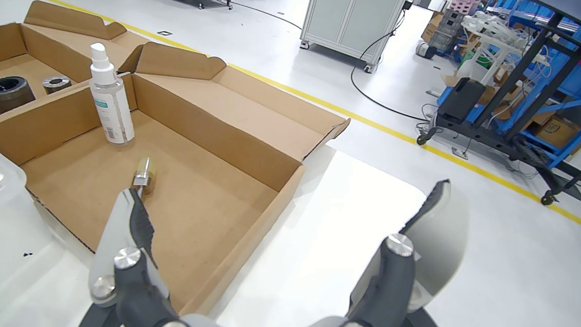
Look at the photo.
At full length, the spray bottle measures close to 141 millimetres.
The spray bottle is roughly 42 millimetres across.
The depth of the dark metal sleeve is 310 millimetres.
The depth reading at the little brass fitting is 325 millimetres.
